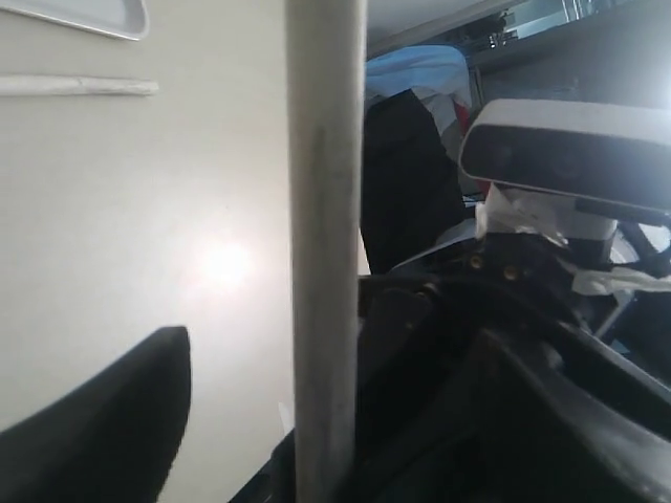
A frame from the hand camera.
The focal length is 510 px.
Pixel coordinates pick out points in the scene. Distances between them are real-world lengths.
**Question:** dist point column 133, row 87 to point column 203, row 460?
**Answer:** 33.8 cm

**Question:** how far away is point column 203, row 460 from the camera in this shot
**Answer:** 44.8 cm

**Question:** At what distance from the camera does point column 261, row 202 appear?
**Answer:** 64.2 cm

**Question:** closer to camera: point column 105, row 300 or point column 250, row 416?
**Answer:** point column 105, row 300

